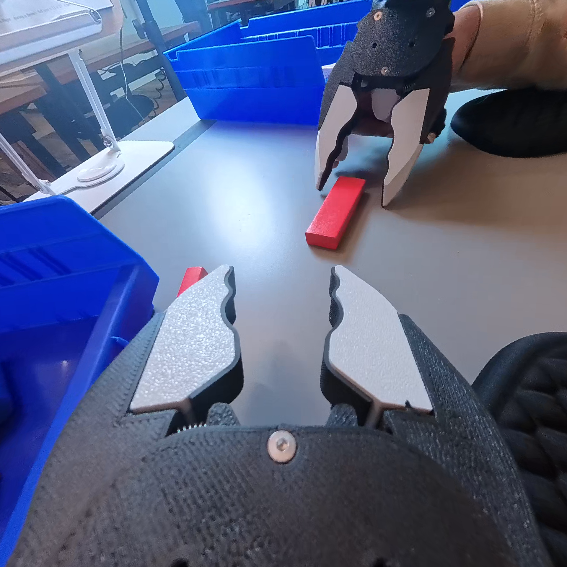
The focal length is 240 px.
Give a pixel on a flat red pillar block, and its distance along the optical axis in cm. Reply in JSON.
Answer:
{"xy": [337, 211], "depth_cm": 22.1}

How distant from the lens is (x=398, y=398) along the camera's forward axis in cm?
6.3

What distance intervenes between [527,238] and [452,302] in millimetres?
91

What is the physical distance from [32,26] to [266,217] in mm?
334

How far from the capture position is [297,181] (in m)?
0.291

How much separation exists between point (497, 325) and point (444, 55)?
207mm

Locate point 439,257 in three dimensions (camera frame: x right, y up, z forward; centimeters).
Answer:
(12.5, 2.1, 19.1)

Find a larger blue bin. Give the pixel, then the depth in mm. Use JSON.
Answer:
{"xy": [254, 79], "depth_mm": 361}

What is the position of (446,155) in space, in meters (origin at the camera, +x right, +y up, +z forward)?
(0.185, 0.145, 0.270)

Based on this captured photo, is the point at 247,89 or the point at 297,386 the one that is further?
the point at 247,89

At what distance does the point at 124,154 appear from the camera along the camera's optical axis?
16.80 inches

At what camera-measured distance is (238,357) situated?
0.074 m

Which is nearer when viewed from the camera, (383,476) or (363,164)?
(383,476)

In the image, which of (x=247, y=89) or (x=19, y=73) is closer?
(x=247, y=89)

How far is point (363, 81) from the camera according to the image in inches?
8.44

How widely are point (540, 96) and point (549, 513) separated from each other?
403 mm

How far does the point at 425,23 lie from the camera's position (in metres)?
0.184

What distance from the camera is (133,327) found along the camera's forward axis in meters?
0.157

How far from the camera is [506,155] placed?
0.817 ft
